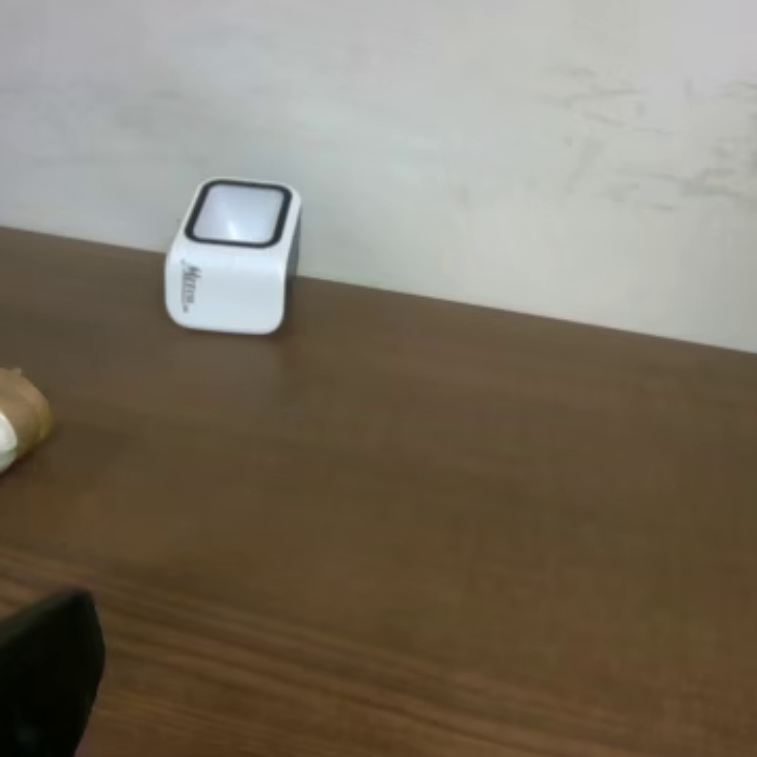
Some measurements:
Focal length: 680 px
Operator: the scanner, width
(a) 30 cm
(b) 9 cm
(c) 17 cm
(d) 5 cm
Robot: (b) 9 cm
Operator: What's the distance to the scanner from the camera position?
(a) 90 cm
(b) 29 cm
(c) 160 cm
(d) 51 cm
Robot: (d) 51 cm
